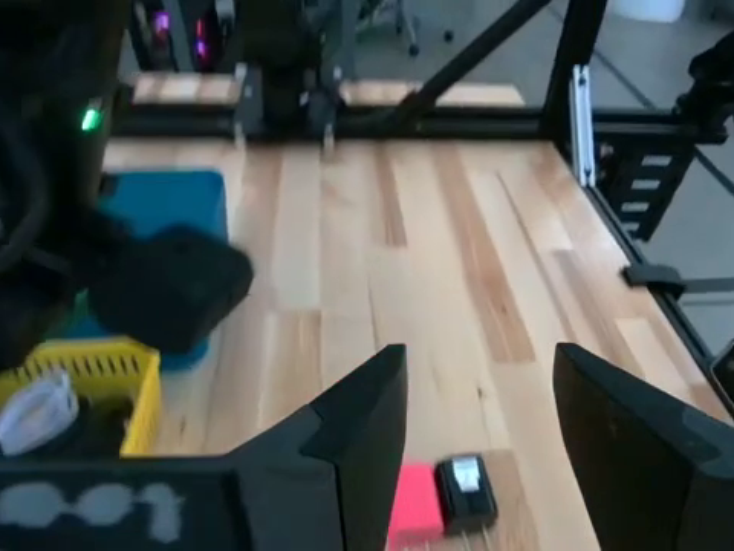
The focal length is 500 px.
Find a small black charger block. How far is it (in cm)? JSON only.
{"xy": [470, 510], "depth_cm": 28.9}
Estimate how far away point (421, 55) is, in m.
3.26
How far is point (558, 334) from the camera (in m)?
0.44
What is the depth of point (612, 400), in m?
0.08
